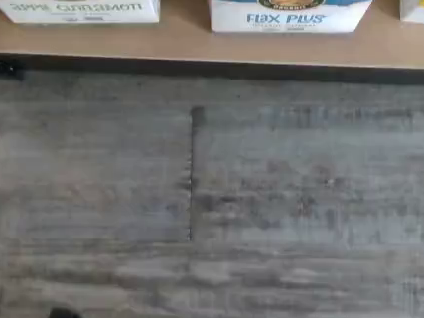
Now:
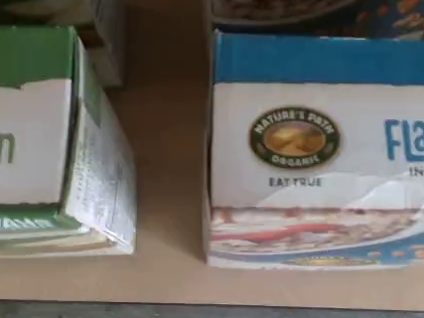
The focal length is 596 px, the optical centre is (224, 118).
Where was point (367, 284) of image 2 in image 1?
[327, 47]
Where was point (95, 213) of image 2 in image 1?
out of view
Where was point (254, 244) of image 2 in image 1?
out of view
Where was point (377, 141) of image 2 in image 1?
out of view
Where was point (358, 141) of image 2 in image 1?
out of view
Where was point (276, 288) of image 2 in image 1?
[261, 50]
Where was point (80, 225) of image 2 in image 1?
out of view
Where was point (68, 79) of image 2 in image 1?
out of view
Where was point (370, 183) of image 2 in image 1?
out of view
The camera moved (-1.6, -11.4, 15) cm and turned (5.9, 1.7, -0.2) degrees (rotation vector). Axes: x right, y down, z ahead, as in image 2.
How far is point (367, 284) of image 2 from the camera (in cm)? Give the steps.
Same point in image 1: (327, 47)
Lens distortion: small
Corrected for the turn = (327, 47) rotated by (-5.9, -1.7, 0.2) degrees = (308, 109)
Shift in y = 109 − 284 = -175 px
Pixels from centre = 109 − 118 = -9 px
Depth = (focal length × move down − pixels from centre × move ahead) ÷ shift = (596 × (-11.4) − (-9) × 15) ÷ (-175) = (-6794.4 − (-135)) ÷ (-175) = -6659.4 ÷ (-175) = 38.1 cm
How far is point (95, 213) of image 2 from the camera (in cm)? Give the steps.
Same point in image 1: out of view, so can't triangulate
Depth ≈ 23.6 cm
